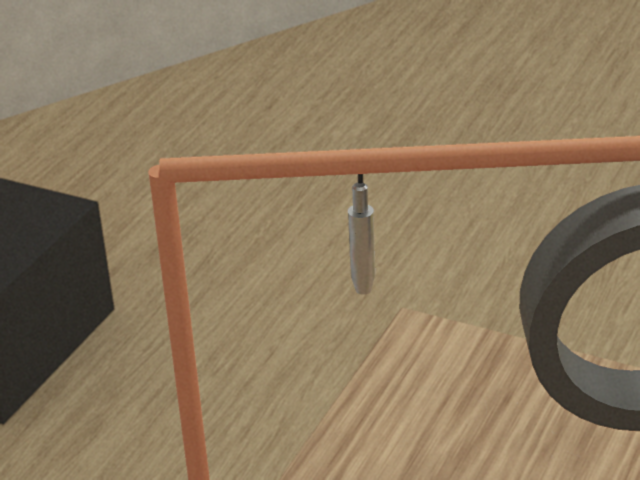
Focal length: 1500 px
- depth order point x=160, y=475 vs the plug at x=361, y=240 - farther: point x=160, y=475
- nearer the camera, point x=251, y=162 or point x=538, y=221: point x=251, y=162
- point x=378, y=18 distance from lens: 3.47 meters
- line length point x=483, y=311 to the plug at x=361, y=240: 2.02 meters
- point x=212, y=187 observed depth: 2.90 meters
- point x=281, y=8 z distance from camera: 3.41 meters
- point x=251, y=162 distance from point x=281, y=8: 2.93 meters
